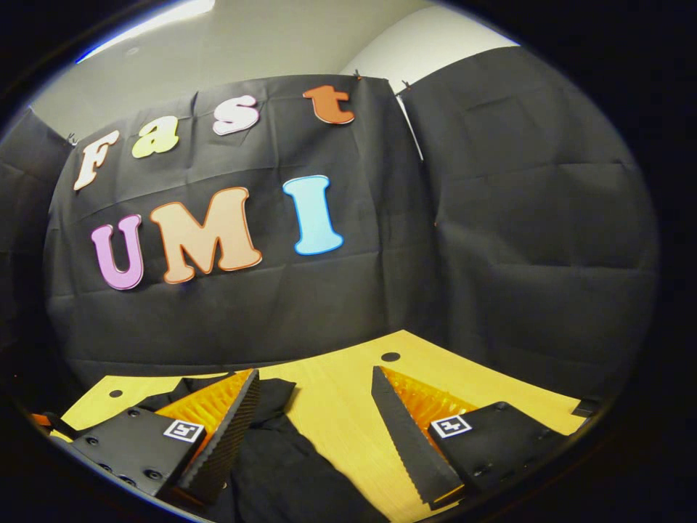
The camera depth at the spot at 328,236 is 77.0 cm.
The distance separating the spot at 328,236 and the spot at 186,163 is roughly 60.7 cm.
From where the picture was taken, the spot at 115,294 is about 53.6 cm away.
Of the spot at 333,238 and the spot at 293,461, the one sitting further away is the spot at 333,238.
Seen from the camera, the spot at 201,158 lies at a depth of 66.9 cm.
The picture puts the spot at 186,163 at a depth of 65.1 cm.
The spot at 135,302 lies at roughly 56.8 cm from the camera.
